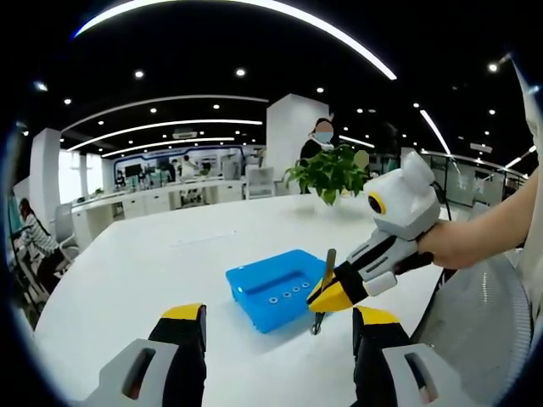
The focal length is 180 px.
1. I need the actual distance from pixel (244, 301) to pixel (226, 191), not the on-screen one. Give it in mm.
2693 mm
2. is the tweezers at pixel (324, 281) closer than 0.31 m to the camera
yes
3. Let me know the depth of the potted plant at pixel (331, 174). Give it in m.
0.685 m
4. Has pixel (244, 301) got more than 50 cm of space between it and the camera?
no
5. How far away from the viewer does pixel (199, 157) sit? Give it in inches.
179.6 in
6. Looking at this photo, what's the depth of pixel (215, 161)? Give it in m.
4.723 m
